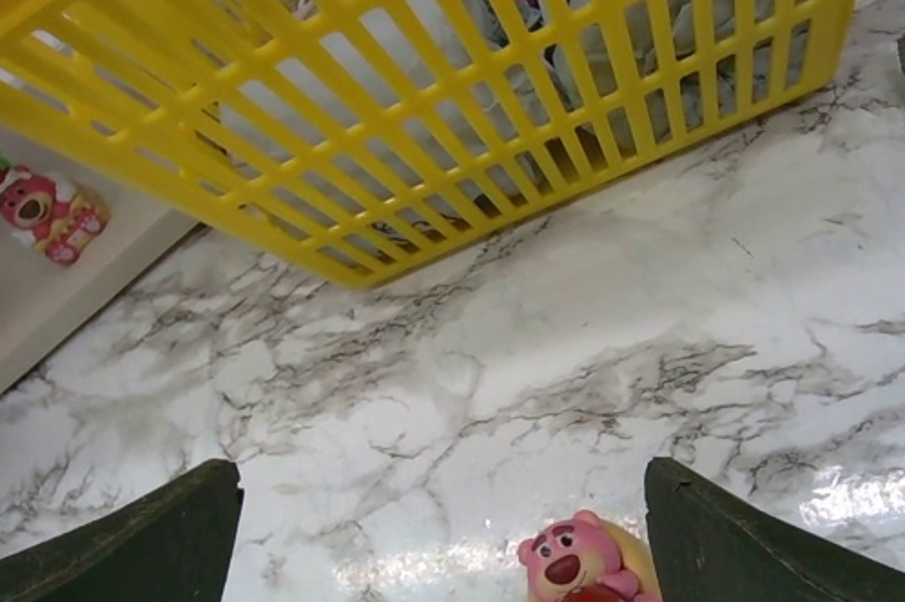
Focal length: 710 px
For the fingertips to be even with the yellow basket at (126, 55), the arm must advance 13 cm.
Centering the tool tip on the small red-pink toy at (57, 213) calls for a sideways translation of 25 cm left.
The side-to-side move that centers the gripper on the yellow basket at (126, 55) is 10 cm left.
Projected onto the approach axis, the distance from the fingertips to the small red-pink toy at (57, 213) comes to 29 cm.
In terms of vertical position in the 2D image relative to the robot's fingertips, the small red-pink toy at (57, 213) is further up.
